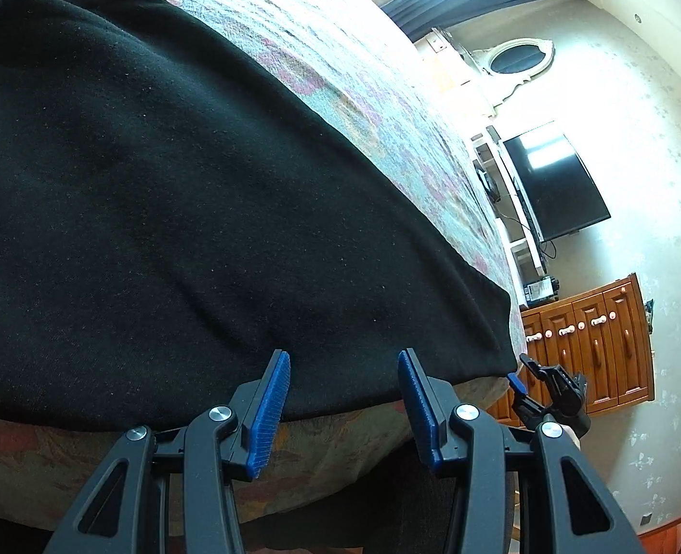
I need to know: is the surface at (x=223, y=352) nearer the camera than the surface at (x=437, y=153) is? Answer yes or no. Yes
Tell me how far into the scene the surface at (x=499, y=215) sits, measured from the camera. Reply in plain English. 171.3cm.
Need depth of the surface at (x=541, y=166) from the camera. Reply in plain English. Approximately 156.5cm.
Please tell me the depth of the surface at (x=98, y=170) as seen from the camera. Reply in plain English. It's roughly 8.8cm from the lens.
